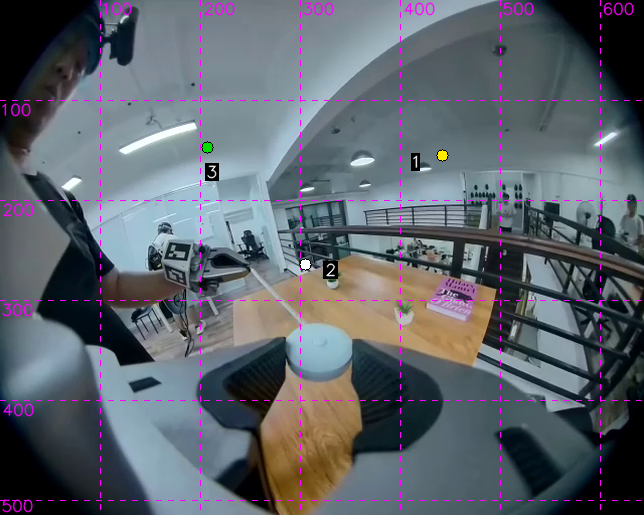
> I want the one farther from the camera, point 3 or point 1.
point 1
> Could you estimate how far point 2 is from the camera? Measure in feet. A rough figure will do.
10 ft
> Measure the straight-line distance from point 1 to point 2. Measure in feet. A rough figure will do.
19 ft
